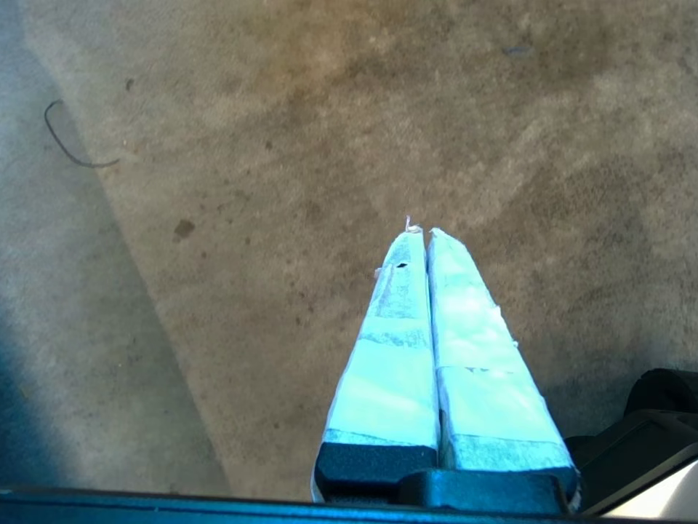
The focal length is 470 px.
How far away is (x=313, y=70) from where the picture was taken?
530 millimetres

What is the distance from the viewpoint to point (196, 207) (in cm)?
55.0

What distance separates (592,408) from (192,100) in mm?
586

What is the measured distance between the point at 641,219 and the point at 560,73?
19.0 cm

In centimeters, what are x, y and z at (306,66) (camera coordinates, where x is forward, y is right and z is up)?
(53.0, -4.6, 21.8)

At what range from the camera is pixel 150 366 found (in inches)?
22.31

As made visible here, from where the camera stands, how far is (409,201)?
0.532m

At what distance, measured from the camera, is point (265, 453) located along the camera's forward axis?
564 millimetres

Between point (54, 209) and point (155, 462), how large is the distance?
1.049 ft

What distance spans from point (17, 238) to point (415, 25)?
0.517 m

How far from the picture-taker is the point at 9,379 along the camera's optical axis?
57.9cm

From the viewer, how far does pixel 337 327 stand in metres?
0.548

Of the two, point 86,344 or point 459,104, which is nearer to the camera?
point 459,104

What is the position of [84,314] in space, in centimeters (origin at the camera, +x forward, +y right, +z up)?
(56.8, -30.8, -6.1)

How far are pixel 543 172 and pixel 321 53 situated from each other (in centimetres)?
28.4

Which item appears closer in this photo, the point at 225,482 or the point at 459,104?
the point at 459,104

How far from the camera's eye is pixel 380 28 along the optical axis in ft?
1.712

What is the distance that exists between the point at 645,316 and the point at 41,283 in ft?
2.321

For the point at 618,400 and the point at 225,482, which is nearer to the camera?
the point at 618,400

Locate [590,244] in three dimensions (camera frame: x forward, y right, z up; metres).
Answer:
(0.522, 0.278, 0.020)

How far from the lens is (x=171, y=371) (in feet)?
1.855
